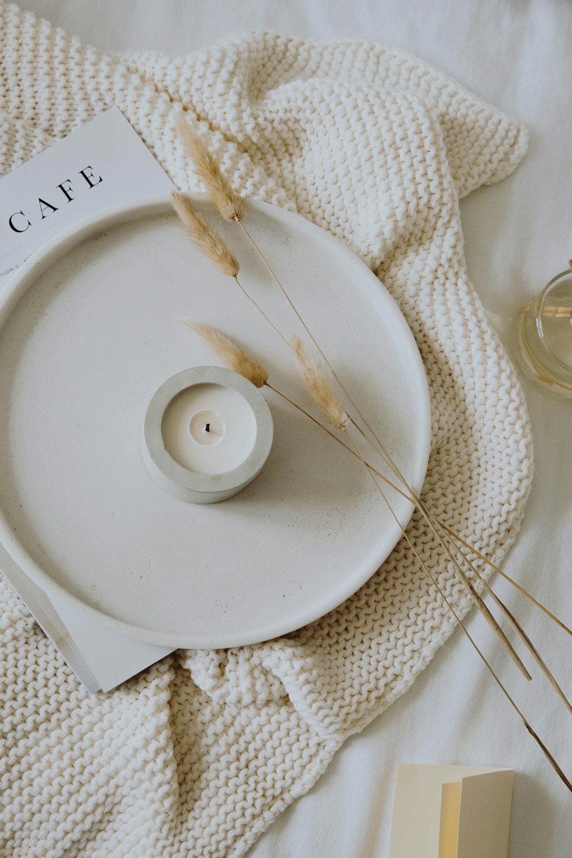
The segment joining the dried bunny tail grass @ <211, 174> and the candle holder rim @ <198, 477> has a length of 0.203 meters.
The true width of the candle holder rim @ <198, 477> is 0.081 meters.
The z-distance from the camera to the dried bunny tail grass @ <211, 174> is 0.627 meters.
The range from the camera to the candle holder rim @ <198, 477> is 0.588 meters.
